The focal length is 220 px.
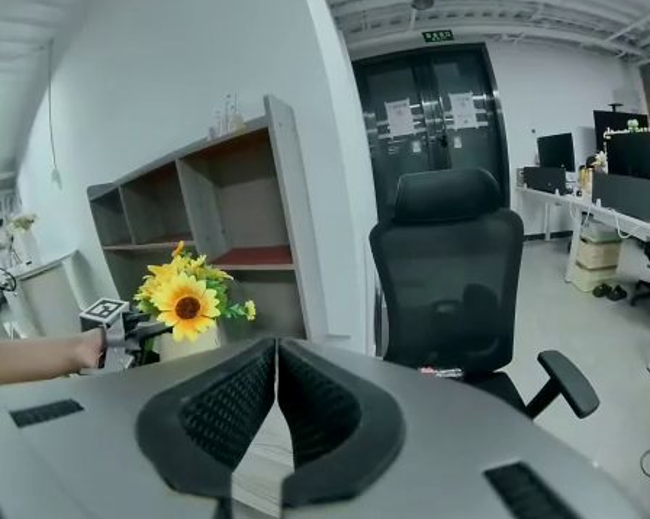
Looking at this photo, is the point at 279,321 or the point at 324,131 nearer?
the point at 324,131

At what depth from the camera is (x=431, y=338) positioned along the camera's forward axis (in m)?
0.652

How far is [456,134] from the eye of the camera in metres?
2.148

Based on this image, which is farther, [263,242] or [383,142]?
[383,142]

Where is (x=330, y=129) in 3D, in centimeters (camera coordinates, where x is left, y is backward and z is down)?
(-1.6, -36.8, -23.7)

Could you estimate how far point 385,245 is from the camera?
2.038ft

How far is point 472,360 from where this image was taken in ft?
2.060

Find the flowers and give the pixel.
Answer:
(183, 297)

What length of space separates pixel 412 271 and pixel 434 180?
26.4 cm

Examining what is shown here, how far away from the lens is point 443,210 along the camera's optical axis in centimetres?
58.8

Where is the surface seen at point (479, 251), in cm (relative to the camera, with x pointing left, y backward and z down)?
(-42.9, -57.1, -1.4)

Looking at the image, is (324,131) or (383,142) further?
(383,142)

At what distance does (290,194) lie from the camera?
33.1cm

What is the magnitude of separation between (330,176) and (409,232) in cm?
31.3

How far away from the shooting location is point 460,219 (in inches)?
22.99

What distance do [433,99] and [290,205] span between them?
9.124ft

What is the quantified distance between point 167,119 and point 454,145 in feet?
9.051

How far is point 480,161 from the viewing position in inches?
85.76
